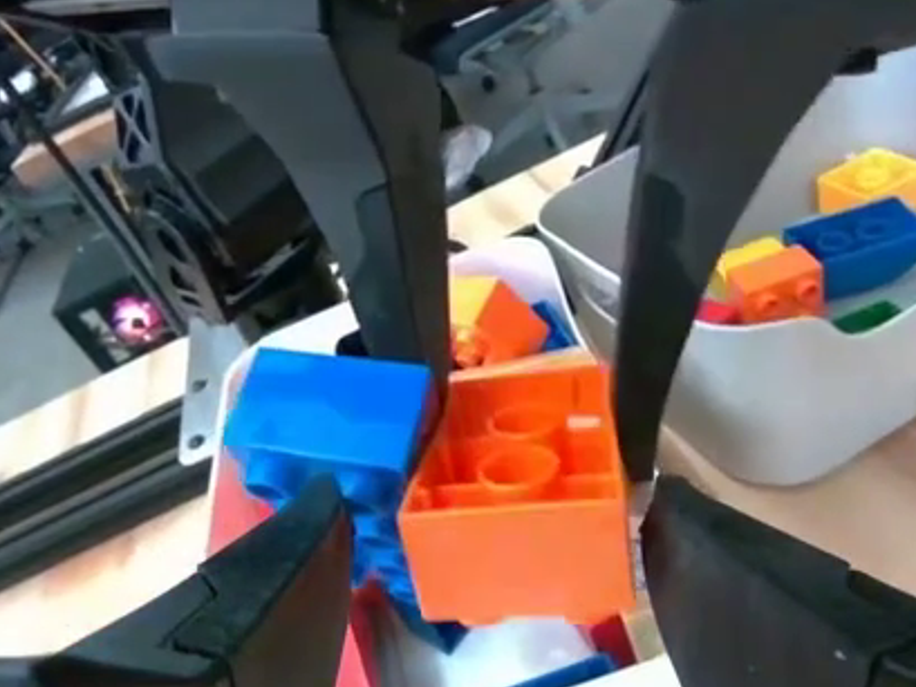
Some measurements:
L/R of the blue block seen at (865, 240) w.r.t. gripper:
right
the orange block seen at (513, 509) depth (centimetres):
10.0
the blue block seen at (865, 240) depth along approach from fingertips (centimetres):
20.0
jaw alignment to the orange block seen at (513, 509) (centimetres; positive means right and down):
[0.2, -0.6]
